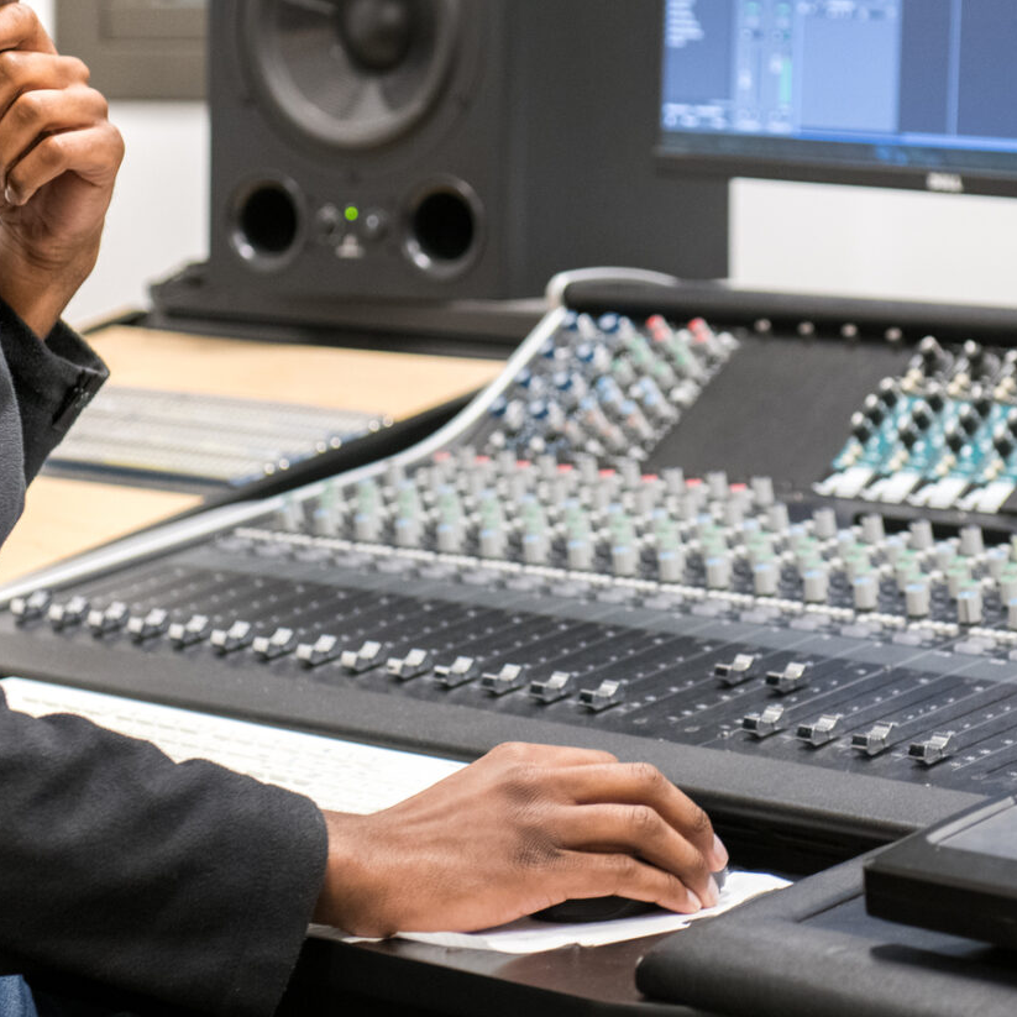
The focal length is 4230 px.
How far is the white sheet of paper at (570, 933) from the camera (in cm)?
204.2
